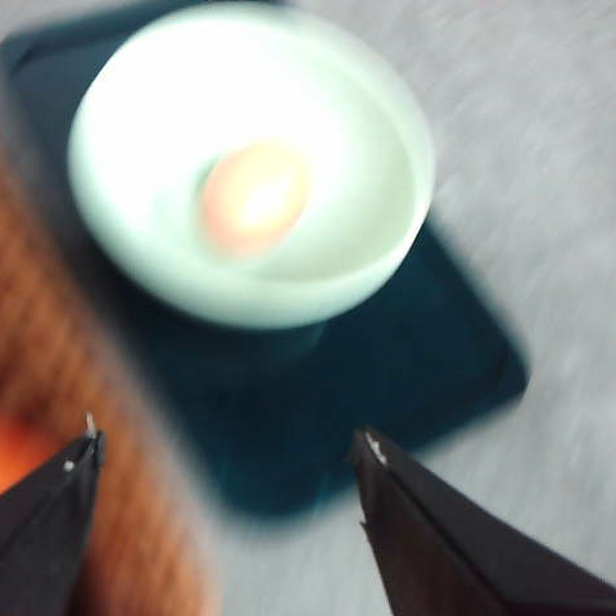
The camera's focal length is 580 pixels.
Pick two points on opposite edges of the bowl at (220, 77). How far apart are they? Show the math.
True span: about 13.6 cm
Edge pixels: (91, 85), (409, 244)
Span in pixels = sqrt((409 - 91)^2 + (244 - 85)^2) = 356 px
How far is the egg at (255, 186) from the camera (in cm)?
28.2
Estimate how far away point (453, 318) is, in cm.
28.6
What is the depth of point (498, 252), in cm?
30.9
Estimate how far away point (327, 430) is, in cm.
25.5
